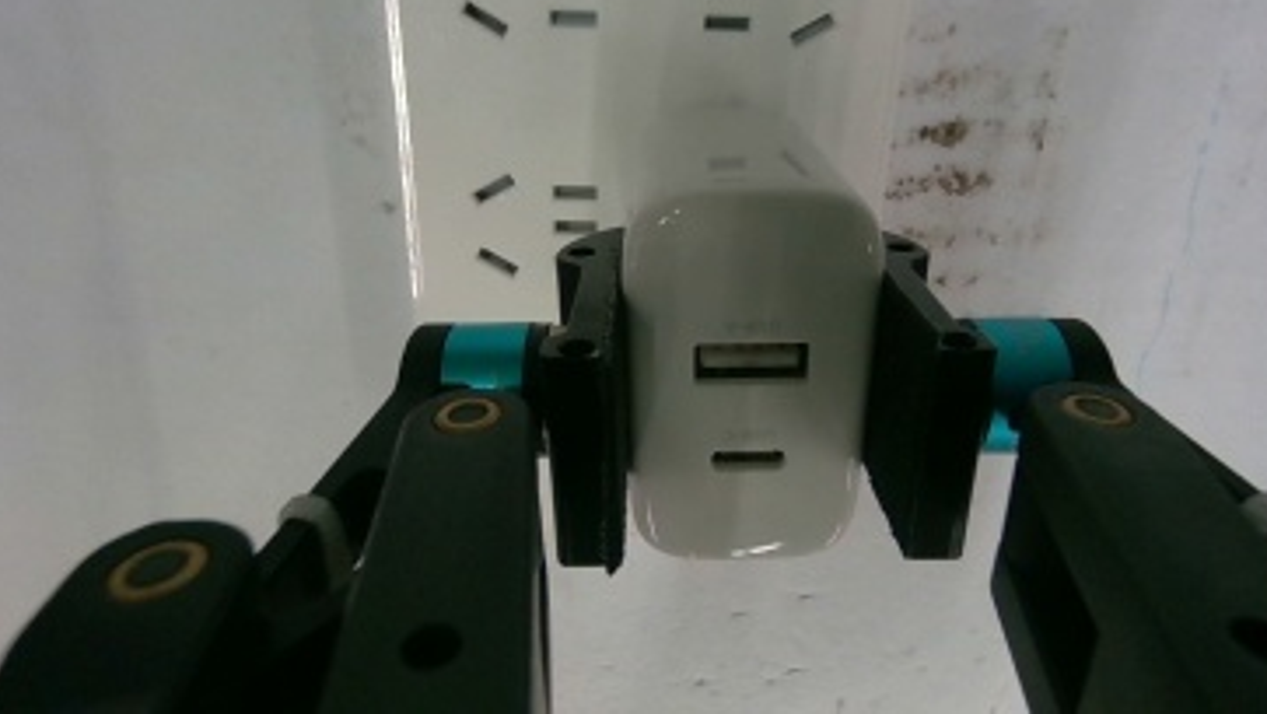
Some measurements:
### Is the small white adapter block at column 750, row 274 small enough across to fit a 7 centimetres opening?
yes

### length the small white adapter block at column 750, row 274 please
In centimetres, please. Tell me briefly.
Around 7.1 centimetres, longest side.

